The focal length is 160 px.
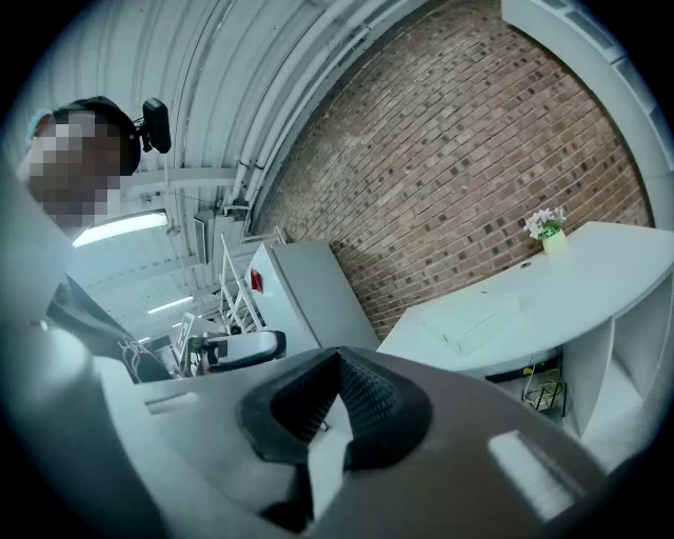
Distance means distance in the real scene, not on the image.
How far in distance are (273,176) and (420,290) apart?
1.938 meters

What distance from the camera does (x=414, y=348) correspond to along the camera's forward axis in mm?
548

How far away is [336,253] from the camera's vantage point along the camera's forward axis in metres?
1.353

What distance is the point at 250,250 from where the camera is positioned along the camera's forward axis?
56.41 inches

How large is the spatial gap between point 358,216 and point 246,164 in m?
1.197

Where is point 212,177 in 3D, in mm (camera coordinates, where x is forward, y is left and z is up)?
(1335, 1340, 992)

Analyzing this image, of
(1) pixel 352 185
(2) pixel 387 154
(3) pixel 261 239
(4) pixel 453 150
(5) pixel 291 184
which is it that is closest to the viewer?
(4) pixel 453 150

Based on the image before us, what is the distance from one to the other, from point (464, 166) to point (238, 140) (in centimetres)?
202.7

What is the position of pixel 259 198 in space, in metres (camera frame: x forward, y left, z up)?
(1.996, 1.059, 0.978)

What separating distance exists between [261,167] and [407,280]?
1.694 m

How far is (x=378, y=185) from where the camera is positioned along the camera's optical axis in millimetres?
965

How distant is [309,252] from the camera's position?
1.129 metres

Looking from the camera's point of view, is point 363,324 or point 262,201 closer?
point 363,324

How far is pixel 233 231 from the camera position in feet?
7.012

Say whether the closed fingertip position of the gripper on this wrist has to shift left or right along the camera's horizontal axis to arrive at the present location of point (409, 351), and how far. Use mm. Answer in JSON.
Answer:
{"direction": "right", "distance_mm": 296}

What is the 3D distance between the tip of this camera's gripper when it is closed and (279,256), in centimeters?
90.9

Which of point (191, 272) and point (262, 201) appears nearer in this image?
point (262, 201)

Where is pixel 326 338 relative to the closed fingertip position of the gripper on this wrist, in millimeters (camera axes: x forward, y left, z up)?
(799, 45, -365)

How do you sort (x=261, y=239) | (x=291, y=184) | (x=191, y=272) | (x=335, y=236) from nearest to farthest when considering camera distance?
(x=335, y=236) → (x=291, y=184) → (x=261, y=239) → (x=191, y=272)

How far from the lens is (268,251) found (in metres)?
0.896

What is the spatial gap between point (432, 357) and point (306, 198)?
1.482m

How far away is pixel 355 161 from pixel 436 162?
0.551 metres

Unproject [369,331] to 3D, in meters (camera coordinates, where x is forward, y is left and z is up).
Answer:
(1.172, -0.259, -0.484)

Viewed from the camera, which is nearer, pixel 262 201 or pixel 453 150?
pixel 453 150

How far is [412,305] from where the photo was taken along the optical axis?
3.353 feet

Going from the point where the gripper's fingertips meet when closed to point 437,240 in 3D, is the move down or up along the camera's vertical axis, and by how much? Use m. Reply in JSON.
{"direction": "up", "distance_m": 0.215}

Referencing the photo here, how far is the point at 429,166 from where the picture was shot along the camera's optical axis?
0.737 m
